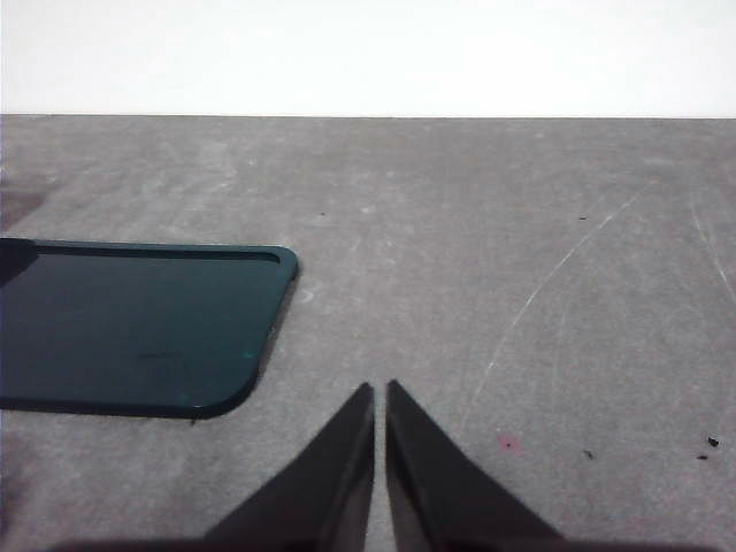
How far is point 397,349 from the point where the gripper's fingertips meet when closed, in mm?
186

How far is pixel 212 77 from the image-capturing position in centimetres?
68.5

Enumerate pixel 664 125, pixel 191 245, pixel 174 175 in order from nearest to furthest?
pixel 191 245 → pixel 174 175 → pixel 664 125

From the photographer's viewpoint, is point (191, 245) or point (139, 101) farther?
point (139, 101)

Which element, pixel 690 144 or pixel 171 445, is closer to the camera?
pixel 171 445

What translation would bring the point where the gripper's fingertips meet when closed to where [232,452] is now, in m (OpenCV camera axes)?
(-0.070, 0.056, 0.125)

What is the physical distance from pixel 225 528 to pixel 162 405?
0.220 metres

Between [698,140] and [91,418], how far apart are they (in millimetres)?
655

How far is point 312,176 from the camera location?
53.1 centimetres

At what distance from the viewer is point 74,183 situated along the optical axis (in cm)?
52.2

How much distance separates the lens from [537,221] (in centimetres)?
44.0

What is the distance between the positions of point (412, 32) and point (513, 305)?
0.436 metres

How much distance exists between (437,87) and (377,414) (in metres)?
0.516

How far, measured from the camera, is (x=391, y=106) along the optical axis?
0.686m

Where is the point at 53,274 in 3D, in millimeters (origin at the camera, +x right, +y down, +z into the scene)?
(-235, 0, 378)

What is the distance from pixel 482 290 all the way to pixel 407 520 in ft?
0.909

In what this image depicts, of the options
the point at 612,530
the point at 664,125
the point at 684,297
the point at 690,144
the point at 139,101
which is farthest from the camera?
the point at 139,101

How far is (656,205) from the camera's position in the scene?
462 millimetres

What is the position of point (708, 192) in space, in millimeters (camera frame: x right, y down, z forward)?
(306, -76, 481)

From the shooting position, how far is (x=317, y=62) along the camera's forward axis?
2.181 ft

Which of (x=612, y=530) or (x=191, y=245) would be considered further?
(x=191, y=245)

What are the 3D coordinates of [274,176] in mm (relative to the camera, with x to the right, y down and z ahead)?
(-106, -101, 532)

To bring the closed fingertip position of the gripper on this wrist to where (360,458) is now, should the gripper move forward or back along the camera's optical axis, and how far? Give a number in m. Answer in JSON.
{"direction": "back", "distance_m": 0.032}

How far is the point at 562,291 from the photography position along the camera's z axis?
0.355m

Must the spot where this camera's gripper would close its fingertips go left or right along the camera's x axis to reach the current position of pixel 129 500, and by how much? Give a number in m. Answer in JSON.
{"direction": "left", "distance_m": 0.109}

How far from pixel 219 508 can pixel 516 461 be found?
134 mm

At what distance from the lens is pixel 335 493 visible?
0.249ft
